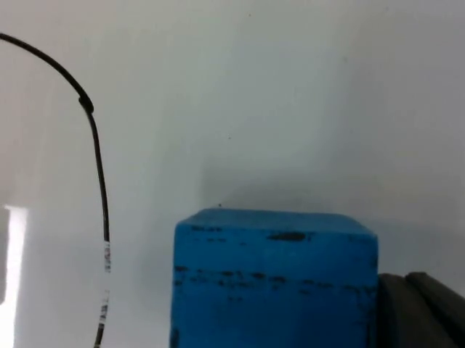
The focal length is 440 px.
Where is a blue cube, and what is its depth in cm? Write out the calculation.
Pixel: (265, 279)
Edges: (174, 278), (377, 278)
Size in pixels = 377 - 174 = 203 px
Actual size ≈ 4.9 cm
Depth = focal length × actual size / size in pixels = 440 × 4.9 / 203 = 10.6 cm
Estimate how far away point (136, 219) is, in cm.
16.5
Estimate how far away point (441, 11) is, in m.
0.15
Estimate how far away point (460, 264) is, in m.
0.15
